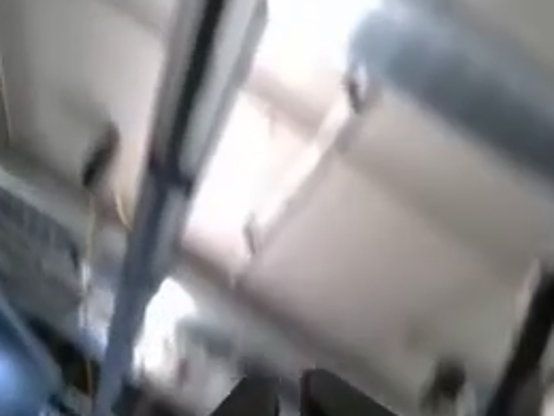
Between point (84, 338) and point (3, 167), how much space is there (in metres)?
1.290

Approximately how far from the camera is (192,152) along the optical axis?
1881mm

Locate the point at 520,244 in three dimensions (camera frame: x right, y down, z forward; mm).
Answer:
(653, 102, 1920)

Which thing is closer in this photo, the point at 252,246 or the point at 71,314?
the point at 252,246

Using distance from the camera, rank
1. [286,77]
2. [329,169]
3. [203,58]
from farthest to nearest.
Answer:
[329,169] > [286,77] > [203,58]

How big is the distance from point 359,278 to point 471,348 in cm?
44.7

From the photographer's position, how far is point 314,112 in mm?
1939

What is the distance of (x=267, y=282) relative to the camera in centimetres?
266.7

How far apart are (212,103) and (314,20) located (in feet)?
1.422

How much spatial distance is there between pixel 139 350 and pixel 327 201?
1.833 metres

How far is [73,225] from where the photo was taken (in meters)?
3.001

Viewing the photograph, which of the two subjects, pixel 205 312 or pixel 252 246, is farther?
pixel 205 312

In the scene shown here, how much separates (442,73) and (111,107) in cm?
151.3

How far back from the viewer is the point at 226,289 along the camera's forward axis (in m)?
2.902

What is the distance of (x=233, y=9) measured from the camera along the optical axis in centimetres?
140.2

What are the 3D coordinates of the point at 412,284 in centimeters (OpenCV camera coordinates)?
(42.9, 25.1, 225.6)

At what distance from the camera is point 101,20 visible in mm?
2201

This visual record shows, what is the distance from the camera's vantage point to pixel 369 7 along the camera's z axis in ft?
4.181

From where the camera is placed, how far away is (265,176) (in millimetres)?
2212

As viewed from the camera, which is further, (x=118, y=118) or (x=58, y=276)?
(x=58, y=276)

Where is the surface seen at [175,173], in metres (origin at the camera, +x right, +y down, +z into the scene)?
(-0.292, -0.094, 1.958)

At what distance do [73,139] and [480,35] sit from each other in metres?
1.952

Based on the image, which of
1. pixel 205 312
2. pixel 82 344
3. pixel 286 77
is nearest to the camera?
pixel 286 77
